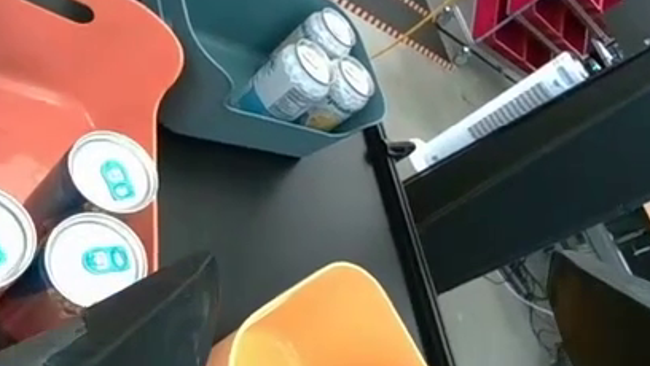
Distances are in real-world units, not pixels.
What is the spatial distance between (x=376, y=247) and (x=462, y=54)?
12.542 feet

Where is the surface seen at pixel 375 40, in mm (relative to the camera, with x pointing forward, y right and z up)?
(3114, 303, 854)

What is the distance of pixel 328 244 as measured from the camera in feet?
2.036

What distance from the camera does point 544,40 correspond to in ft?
13.290

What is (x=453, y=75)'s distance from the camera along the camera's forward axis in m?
3.826

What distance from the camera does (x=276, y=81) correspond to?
20.99 inches

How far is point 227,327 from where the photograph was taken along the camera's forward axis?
1.516ft

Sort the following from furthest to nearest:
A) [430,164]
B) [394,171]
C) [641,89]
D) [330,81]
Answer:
1. [430,164]
2. [641,89]
3. [394,171]
4. [330,81]

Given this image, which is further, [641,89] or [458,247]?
[458,247]

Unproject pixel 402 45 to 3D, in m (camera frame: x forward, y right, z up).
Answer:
(3.411, 0.509, 0.905)

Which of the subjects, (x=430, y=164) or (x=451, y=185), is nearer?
(x=451, y=185)

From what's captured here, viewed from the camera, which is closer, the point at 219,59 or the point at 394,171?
the point at 219,59

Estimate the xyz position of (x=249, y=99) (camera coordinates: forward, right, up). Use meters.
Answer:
(0.558, -0.080, 0.089)

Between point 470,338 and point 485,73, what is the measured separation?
2.698 m

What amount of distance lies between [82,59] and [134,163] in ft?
0.533

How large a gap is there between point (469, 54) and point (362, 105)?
3.959 meters

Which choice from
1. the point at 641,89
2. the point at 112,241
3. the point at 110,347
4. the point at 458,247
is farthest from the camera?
the point at 458,247

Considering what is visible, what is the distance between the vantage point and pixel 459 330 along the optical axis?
87.77 inches

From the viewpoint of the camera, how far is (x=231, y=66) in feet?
2.125

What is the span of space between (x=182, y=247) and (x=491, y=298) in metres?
2.348

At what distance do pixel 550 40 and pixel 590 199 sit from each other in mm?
3010

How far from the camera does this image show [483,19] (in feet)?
13.522

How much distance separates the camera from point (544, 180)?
1.450 m
